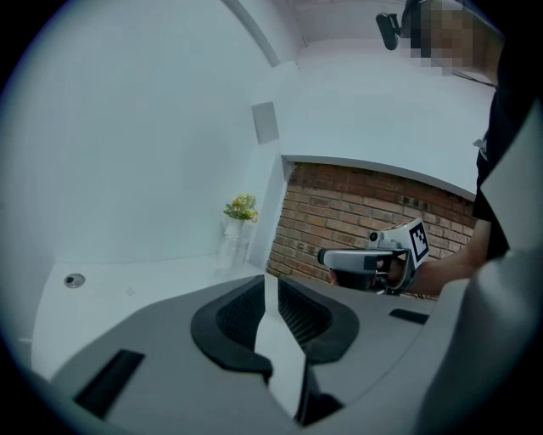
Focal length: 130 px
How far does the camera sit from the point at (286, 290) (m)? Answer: 0.091 meters
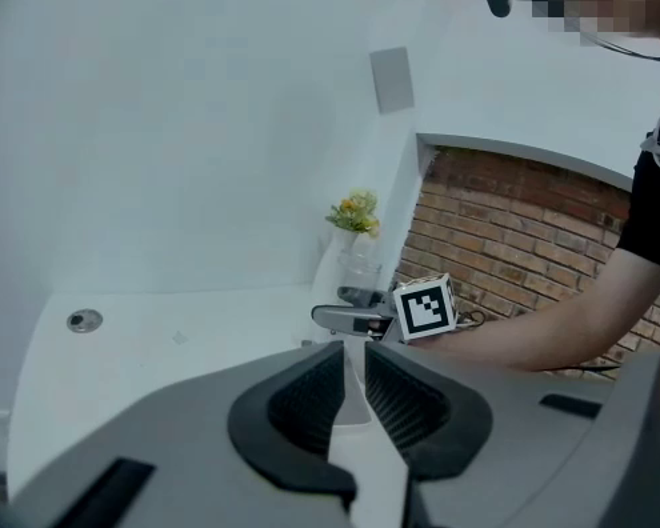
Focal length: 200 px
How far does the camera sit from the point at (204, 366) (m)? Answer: 0.279 meters
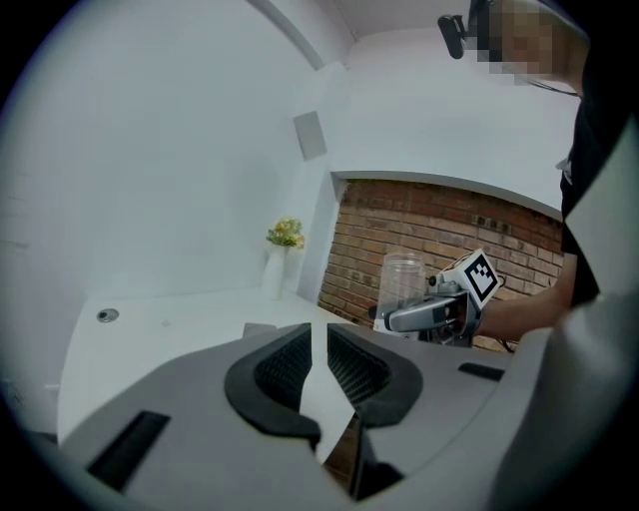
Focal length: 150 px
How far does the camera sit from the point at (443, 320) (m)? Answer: 0.146 meters
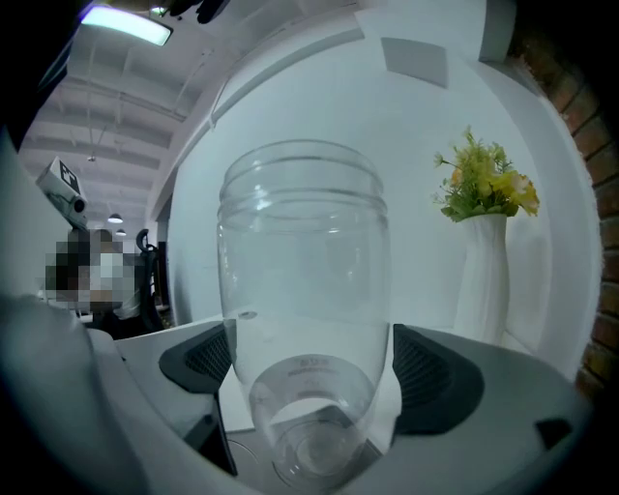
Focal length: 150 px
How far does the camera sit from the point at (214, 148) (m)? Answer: 0.829 meters
